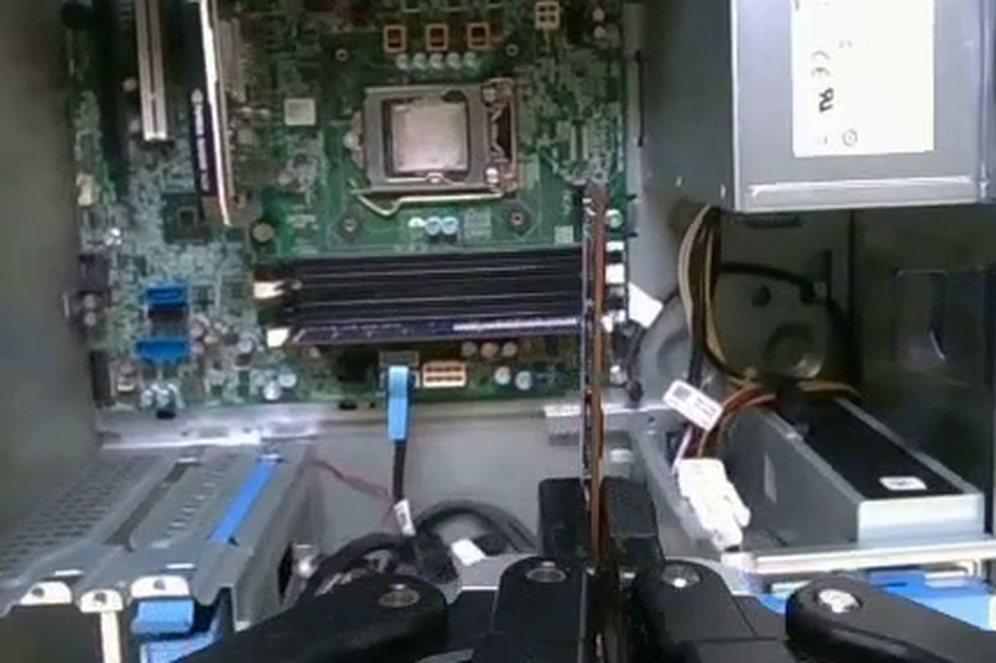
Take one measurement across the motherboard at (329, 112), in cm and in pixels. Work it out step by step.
Actual span ≈ 24.5 cm
Edge pixels: (72, 126), (626, 98)
Apparent span = √((626 − 72)² + (126 − 98)²) = 555 px
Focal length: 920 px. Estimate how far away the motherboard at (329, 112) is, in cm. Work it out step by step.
Distance from the camera = focal length × actual span / apparent span = 920 × 24.5 / 555 = 40.6 cm
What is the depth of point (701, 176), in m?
0.314
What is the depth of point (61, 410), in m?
0.382
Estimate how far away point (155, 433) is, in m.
0.422
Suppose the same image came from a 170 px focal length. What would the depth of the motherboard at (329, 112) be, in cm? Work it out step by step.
Distance from the camera = focal length × actual span / apparent span = 170 × 24.5 / 555 = 7.5 cm
